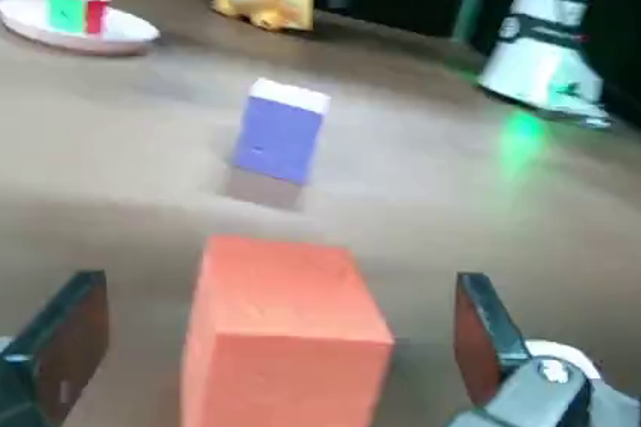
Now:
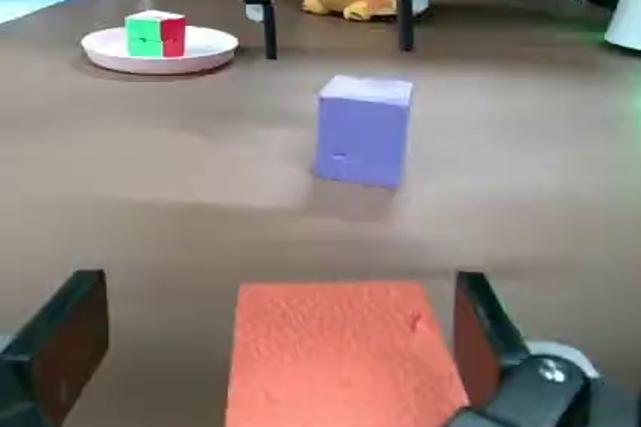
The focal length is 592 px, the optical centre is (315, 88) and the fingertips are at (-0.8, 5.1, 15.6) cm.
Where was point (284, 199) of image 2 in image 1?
[204, 184]
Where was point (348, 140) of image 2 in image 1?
[267, 137]
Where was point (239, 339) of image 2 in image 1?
[216, 272]
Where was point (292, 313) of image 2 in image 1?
[257, 256]
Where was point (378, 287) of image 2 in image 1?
[317, 250]
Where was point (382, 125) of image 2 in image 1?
[299, 127]
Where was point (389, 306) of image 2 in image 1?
[326, 263]
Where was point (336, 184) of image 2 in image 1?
[251, 174]
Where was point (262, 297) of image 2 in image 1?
[229, 245]
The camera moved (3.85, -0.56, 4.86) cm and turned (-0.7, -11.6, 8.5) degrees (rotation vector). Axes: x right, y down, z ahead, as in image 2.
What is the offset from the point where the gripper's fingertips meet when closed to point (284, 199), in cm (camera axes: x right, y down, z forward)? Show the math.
Same point in image 1: (204, 184)
Lens distortion: small
Without the rotation = (204, 184) rotated by (0.7, 11.6, -8.5) degrees = (339, 182)
Parallax in x = 339 − 284 = 55 px
Pixels from centre = 339 − 315 = 24 px
Depth = (focal length × move right − pixels from centre × move ahead) / parallax = (592 × 3.85 − 24 × 4.86) / 55 = (2279.2 − 116.64) / 55 = 2162.56 / 55 = 39.3 cm
Right of the camera = (x − centre x) × depth / focal length = (284 − 315) × 39.3 / 592 = -2.1 cm
Down from the camera = (y − centre y) × depth / focal length = (199 − 88) × 39.3 / 592 = 7.4 cm
From the fingertips = (right, down, depth) − fingertips = (-2.1, 7.4, 39.3) − (-0.8, 5.1, 15.6) = (-1.3, 2.3, 23.7) cm
Is that point where the fingertips would close? no
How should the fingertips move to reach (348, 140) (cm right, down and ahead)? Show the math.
Same point in image 1: (267, 137)
Lens distortion: small
Without the rotation = (267, 137) rotated by (0.7, 11.6, -8.5) degrees = (394, 128)
Parallax in x = 394 − 348 = 46 px
Pixels from centre = 394 − 315 = 79 px
Depth = (focal length × move right − pixels from centre × move ahead) / parallax = (592 × 3.85 − 79 × 4.86) / 46 = (2279.2 − 383.94) / 46 = 1895.26 / 46 = 41.2 cm
Right of the camera = (x − centre x) × depth / focal length = (348 − 315) × 41.2 / 592 = 2.3 cm
Down from the camera = (y − centre y) × depth / focal length = (140 − 88) × 41.2 / 592 = 3.6 cm
From the fingertips = (right, down, depth) − fingertips = (2.3, 3.6, 41.2) − (-0.8, 5.1, 15.6) = (3.1, -1.5, 25.6) cm
Is that point where the fingertips would close? no
